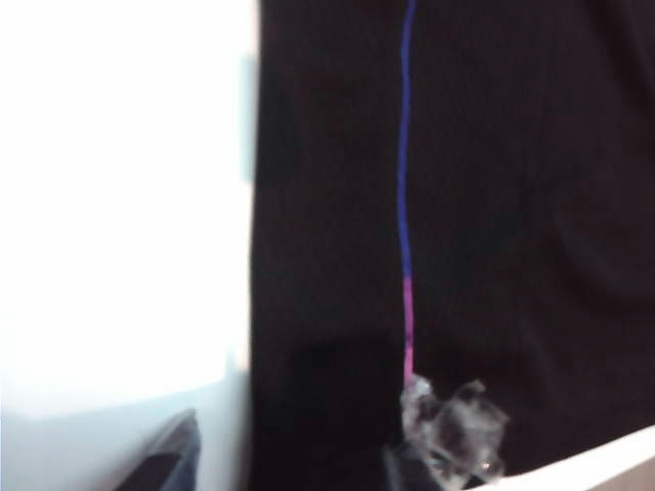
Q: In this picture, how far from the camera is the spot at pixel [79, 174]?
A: approximately 89 millimeters
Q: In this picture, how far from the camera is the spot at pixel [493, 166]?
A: approximately 151 millimeters
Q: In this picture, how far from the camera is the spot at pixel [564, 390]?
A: approximately 190 millimeters
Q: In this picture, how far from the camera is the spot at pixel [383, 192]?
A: approximately 128 millimeters
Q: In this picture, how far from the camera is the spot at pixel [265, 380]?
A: approximately 117 millimeters
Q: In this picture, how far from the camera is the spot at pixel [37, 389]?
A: approximately 90 millimeters
